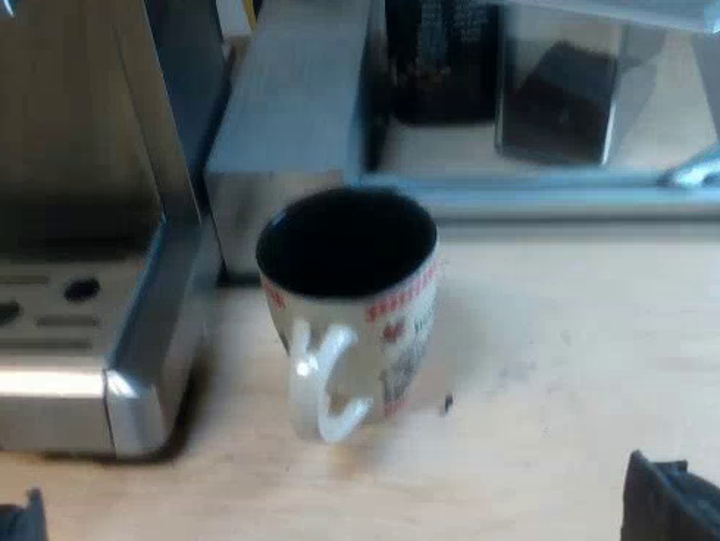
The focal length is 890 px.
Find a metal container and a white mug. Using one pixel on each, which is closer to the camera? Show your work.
Metal container: pixel (554, 88), depth ≈ 57.4 cm
White mug: pixel (351, 309), depth ≈ 37.5 cm
Depths: 37.5 < 57.4
Closer to the camera: white mug
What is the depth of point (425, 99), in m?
0.62
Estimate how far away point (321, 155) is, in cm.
48.9
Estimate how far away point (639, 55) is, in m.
0.59
